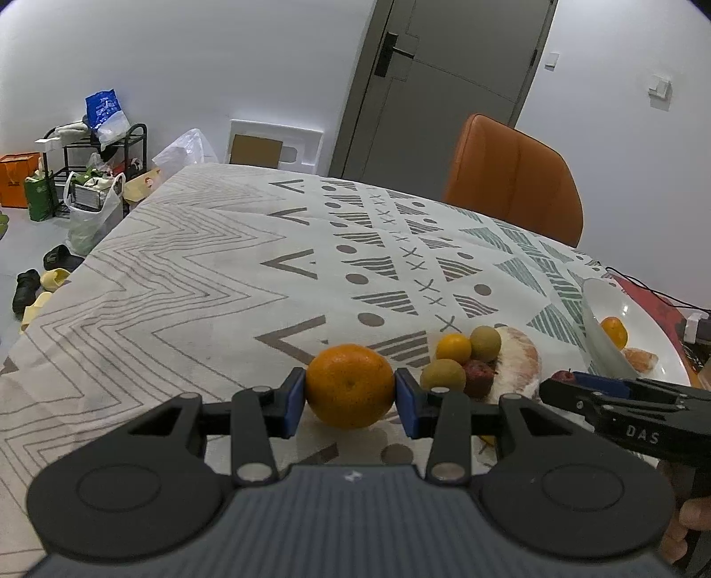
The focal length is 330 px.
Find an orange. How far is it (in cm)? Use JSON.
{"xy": [349, 380], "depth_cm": 13.2}
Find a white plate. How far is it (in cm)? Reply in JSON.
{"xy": [603, 299], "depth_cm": 33.0}
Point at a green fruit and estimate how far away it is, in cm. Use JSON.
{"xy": [485, 338], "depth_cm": 22.0}
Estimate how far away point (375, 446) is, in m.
0.159
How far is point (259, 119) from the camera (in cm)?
138.2
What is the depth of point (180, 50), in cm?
107.8
